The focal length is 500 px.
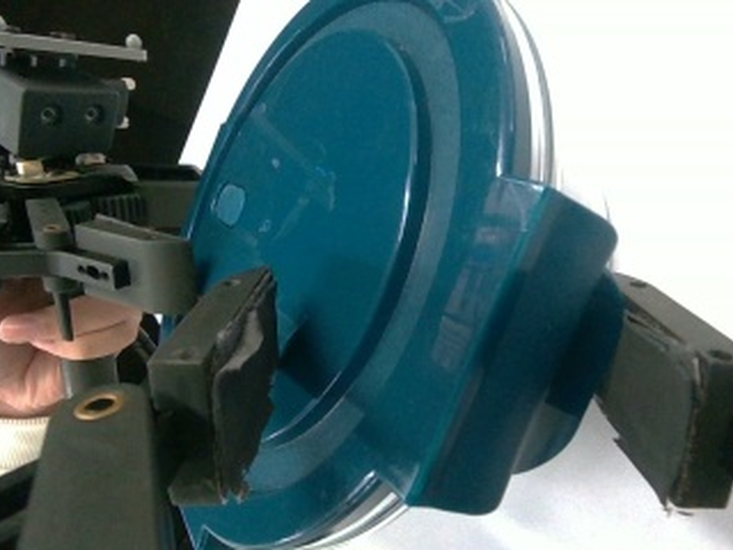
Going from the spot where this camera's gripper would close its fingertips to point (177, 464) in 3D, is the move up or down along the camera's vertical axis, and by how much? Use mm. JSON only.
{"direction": "down", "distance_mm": 20}

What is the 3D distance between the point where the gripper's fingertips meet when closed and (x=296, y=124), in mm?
59

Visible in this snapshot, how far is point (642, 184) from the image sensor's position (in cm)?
12.7

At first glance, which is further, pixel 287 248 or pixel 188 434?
pixel 287 248

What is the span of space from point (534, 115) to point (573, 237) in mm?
21

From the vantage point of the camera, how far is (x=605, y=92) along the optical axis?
142mm

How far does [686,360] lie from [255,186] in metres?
0.115

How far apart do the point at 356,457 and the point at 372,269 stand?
3.2cm

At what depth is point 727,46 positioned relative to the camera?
0.118 metres

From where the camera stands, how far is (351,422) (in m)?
0.087

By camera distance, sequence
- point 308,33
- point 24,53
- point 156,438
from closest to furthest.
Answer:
point 156,438 < point 308,33 < point 24,53

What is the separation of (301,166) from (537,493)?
4.10 inches

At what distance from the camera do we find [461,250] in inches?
2.99

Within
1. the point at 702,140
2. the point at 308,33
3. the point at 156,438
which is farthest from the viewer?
the point at 308,33

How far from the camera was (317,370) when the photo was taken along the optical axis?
89mm

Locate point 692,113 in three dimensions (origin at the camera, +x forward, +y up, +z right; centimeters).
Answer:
(12.1, 4.1, 8.2)

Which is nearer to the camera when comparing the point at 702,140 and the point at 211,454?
the point at 211,454

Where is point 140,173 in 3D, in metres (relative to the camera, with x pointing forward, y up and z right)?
(0.236, 0.048, -0.105)

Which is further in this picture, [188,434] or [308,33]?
[308,33]

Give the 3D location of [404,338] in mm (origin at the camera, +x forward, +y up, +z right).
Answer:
(81, -10, 6)

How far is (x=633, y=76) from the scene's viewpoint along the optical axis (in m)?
0.136

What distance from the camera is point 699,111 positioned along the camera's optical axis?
0.120 meters

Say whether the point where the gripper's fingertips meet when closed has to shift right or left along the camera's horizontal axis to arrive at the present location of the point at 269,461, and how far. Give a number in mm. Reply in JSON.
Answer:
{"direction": "left", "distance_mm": 34}

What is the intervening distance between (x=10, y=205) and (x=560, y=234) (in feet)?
0.632

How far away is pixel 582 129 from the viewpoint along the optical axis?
14.5 cm

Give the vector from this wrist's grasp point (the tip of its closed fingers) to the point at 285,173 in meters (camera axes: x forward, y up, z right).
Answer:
(0.017, 0.033, -0.034)

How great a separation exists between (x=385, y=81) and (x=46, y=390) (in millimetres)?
227
